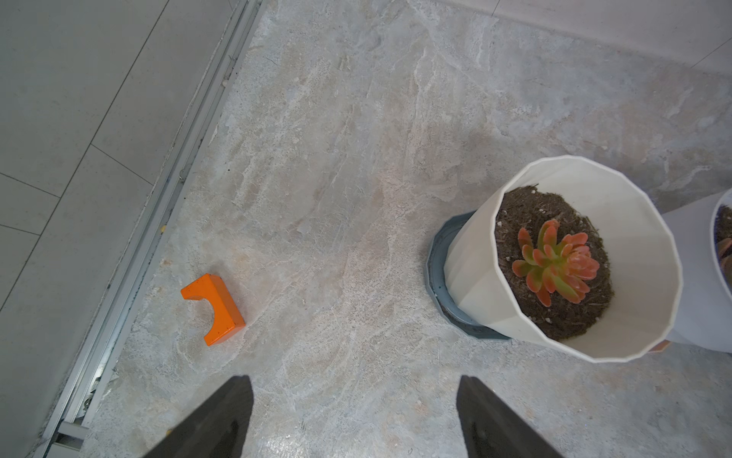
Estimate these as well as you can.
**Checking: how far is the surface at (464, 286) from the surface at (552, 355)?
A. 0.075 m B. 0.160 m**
B

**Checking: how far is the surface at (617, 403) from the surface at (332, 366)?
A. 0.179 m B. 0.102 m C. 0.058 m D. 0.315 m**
D

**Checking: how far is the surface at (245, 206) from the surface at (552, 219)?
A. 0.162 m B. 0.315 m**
B

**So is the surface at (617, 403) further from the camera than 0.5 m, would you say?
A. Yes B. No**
B

